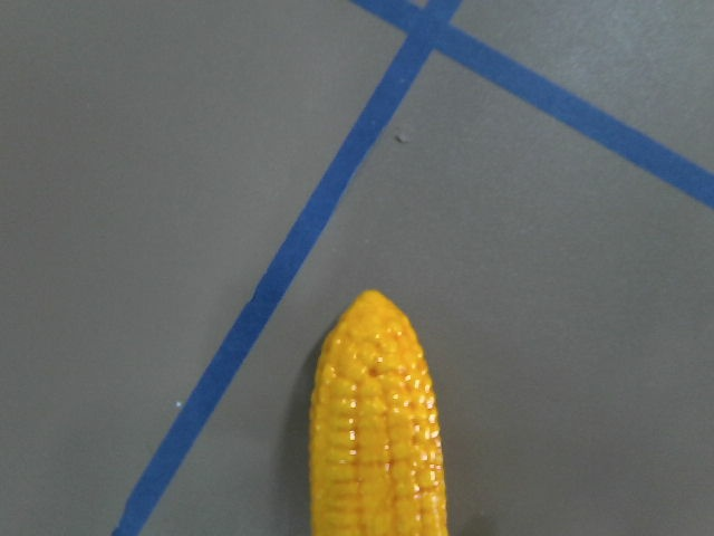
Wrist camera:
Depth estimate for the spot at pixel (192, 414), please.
~18.6 cm
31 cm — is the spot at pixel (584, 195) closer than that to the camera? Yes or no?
yes
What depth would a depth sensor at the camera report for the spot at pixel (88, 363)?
~18.8 cm
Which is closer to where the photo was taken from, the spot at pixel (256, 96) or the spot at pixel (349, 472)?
the spot at pixel (349, 472)
